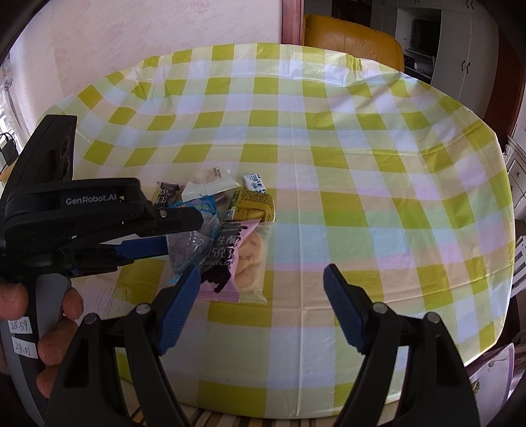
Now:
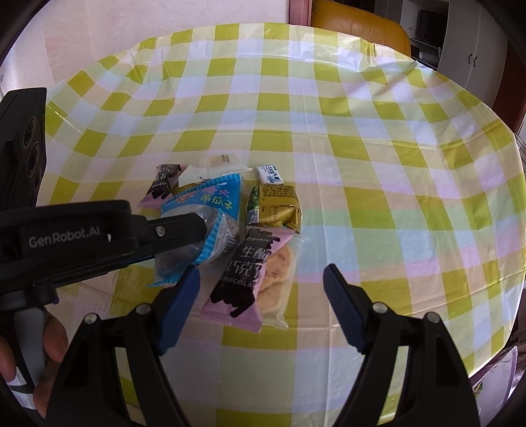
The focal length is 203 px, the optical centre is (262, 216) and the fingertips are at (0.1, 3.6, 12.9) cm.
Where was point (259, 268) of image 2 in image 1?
[232, 251]
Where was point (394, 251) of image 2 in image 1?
[366, 246]
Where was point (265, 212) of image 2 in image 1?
[239, 212]
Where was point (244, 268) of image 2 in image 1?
[220, 252]
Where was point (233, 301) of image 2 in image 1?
[215, 279]
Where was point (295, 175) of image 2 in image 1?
[276, 183]
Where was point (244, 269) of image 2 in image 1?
[219, 253]
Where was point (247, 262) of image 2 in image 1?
[222, 247]
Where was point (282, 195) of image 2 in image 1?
[256, 201]
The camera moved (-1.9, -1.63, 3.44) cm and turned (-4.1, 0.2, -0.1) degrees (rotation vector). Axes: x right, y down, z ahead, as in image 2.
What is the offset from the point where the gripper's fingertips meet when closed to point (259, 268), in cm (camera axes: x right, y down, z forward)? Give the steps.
In image 1: (232, 251)
Lens distortion: small
Without the rotation = (232, 251) rotated by (4.1, -0.2, 0.1) degrees = (232, 236)
Disparity in y = 236 - 268 = -32 px
Pixels from centre = 236 - 216 = 20 px
Depth = (focal length * move down - pixels from centre * move ahead) / disparity = (203 * (-1.63) - 20 * 3.44) / (-32) = (-330.89 - 68.8) / (-32) = -399.69 / (-32) = 12.5 cm
Right of the camera = (x - centre x) * depth / focal length = (259 - 262) * 12.5 / 203 = -0.2 cm
Down from the camera = (y - centre y) * depth / focal length = (268 - 216) * 12.5 / 203 = 3.2 cm
Offset = (right, down, depth) - fingertips = (-0.2, 3.2, 12.5) - (0.1, 3.6, 12.9) = (-0.3, -0.4, -0.4) cm
Would closing now pinch that exact spot? yes
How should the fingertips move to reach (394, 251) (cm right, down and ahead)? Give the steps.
In image 1: (366, 246)
Lens distortion: too large to triangulate
Depth by eye ~ 17.2 cm
Right of the camera ~ 13.4 cm
Down from the camera ~ 3.5 cm
Offset = (right, down, depth) - fingertips = (13.4, 3.5, 17.2) - (0.1, 3.6, 12.9) = (13.3, -0.1, 4.3) cm
Would closing now pinch that exact spot? no
